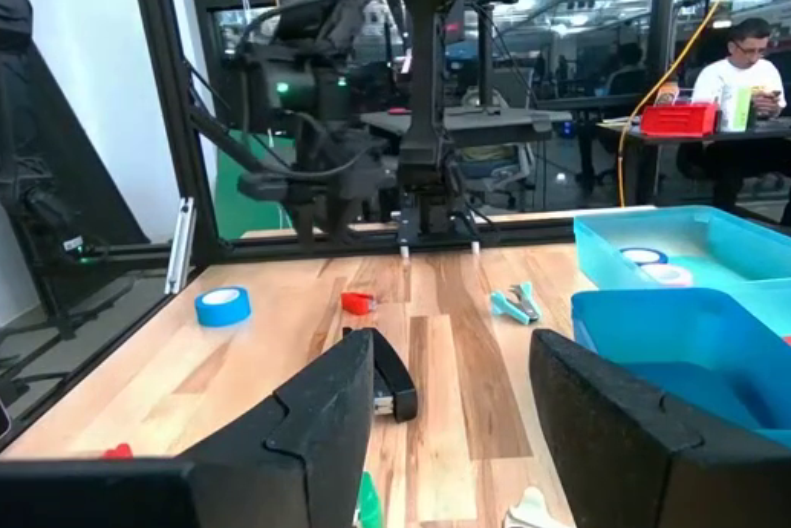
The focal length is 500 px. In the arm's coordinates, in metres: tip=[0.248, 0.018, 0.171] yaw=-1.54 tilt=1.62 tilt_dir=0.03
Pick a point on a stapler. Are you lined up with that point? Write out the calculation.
Stapler: pixel (397, 401)
Going straight down, the gripper lands: below the image
Offset right in the image ~ -0.036 m
Offset up in the image ~ 0.228 m
Image right, in the arm's axes = (cos(yaw), sin(yaw)) = (cos(-1.54), sin(-1.54)) = (0.031, -1.000)
Image up, in the arm's axes = (-sin(yaw), cos(yaw)) = (1.000, 0.031)
Move = offset right * image right + offset up * image up = -0.036 * (0.031, -1.000) + 0.228 * (1.000, 0.031) = (0.227, 0.043) m
New position = tip + move = (0.248, 0.018) + (0.227, 0.043) = (0.475, 0.061) m
Distance to move = sqrt(0.227**2 + 0.043**2) = 0.231 m
Lined up (within 0.02 m)? 0.231 >= 0.02, so no
